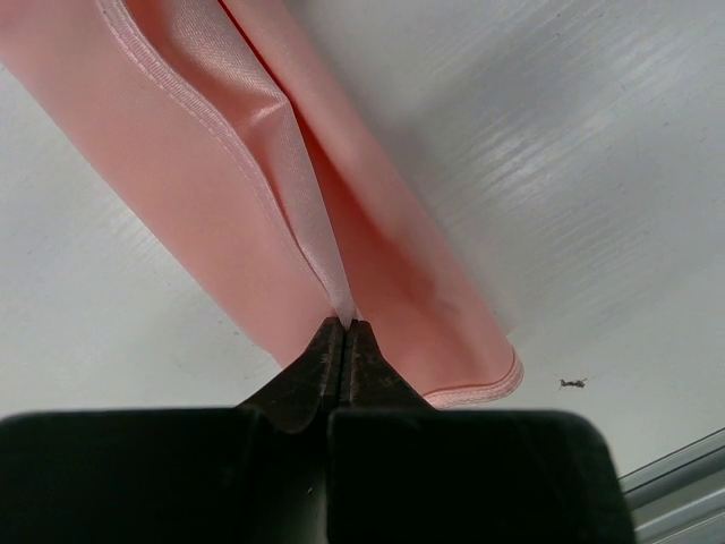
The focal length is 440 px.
### Can you tell me whether the surface at (671, 312) or the surface at (23, 170) is closer to the camera?
A) the surface at (671, 312) B) the surface at (23, 170)
B)

### Estimate depth: the surface at (113, 59).
A) 3 cm B) 7 cm C) 14 cm
C)

### Report the point-to-point distance between the surface at (671, 312) and the surface at (426, 393).
A) 12 cm B) 23 cm
A)

### I want to know how far the surface at (426, 393) is from the camera.
A) 19 cm B) 29 cm
A)

### Let me check the distance from the surface at (441, 171) to the surface at (113, 59).
A) 12 cm B) 23 cm C) 6 cm D) 46 cm
A)

### What is the depth value of the surface at (441, 171)?
A) 28 cm B) 17 cm
B)

### In the actual world, the surface at (163, 221) is how far from the surface at (102, 261)?
A) 4 cm B) 8 cm
A)

### Does the surface at (163, 221) fall at a range of less than 30 cm from the camera?
A) No B) Yes
B)

